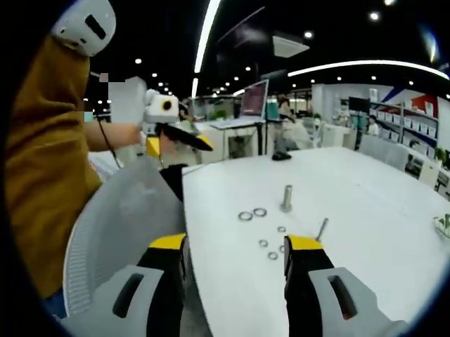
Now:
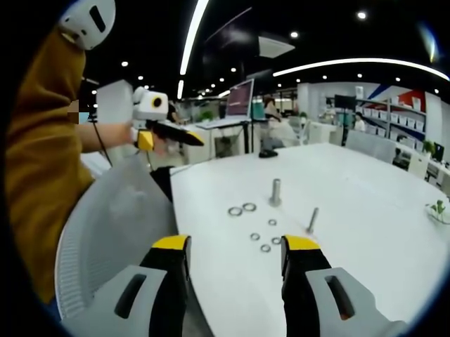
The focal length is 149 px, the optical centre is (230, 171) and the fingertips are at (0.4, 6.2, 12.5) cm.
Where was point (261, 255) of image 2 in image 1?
[268, 262]
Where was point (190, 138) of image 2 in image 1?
[200, 143]
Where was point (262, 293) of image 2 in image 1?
[265, 297]
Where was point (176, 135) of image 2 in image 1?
[186, 138]
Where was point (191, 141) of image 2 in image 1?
[201, 145]
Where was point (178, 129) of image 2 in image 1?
[188, 133]
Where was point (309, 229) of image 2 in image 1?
[317, 238]
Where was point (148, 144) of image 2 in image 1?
[155, 151]
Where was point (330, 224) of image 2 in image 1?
[339, 233]
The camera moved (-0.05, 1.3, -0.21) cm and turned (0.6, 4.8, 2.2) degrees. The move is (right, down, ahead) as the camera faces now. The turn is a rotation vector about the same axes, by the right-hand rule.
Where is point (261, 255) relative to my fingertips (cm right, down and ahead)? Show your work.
In image 1: (268, 262)
Lens distortion: too large to triangulate
Estimated depth ≈ 22.4 cm
Right of the camera ≈ 5.4 cm
Down from the camera ≈ 14.5 cm
Offset = (right, down, depth) - fingertips = (5.4, 14.5, 22.4) - (0.4, 6.2, 12.5) = (5.0, 8.3, 9.9) cm
Between the fingers? no
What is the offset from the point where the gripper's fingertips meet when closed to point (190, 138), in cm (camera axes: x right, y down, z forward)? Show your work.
In image 1: (200, 143)
Lens distortion: small
Corrected for the turn = (200, 143) rotated by (-0.6, -4.8, -2.2) degrees = (186, 145)
Disparity in y = 145 - 138 = 7 px, too small to triangulate
Estimated depth ≈ 29.5 cm
Right of the camera ≈ -8.1 cm
Down from the camera ≈ -6.7 cm
Offset = (right, down, depth) - fingertips = (-8.1, -6.7, 29.5) - (0.4, 6.2, 12.5) = (-8.5, -12.9, 17.0) cm
Between the fingers? no
